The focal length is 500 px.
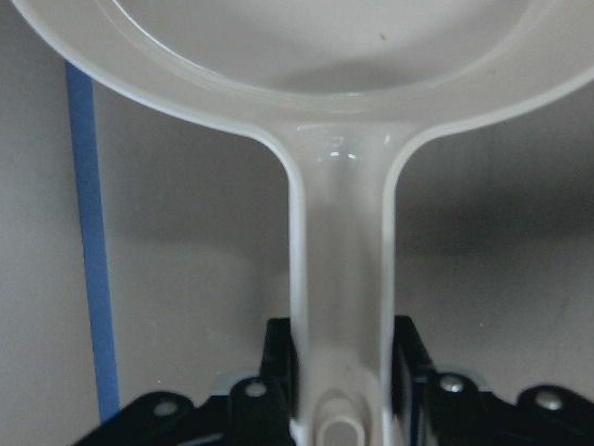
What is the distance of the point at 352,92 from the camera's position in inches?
7.96

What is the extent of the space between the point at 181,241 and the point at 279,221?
0.043 metres

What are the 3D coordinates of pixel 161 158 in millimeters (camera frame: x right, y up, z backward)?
(-56, 26, -209)

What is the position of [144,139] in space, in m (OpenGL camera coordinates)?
(-0.062, 0.034, -0.207)

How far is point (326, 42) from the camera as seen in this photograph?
0.197 metres

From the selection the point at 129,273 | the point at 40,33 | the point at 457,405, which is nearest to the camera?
the point at 457,405

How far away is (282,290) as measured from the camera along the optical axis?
0.223m

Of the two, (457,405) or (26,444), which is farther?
(26,444)

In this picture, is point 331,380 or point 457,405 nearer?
point 457,405

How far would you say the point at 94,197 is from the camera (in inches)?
8.38

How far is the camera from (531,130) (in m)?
0.206

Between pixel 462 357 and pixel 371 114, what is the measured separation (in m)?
0.125

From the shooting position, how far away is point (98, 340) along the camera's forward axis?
229 mm

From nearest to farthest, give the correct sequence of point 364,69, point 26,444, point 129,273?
point 364,69 < point 129,273 < point 26,444

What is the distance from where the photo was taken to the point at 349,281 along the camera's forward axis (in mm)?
153

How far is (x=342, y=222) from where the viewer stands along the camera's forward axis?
0.153 metres

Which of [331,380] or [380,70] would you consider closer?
[331,380]

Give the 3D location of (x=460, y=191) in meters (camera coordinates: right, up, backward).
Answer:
(0.069, 0.013, -0.212)

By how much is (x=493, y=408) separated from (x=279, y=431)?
0.049 meters

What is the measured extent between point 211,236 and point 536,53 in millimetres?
145

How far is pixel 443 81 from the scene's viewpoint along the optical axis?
0.655ft

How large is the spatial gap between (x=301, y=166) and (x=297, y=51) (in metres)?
0.069

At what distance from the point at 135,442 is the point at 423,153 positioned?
0.158 m
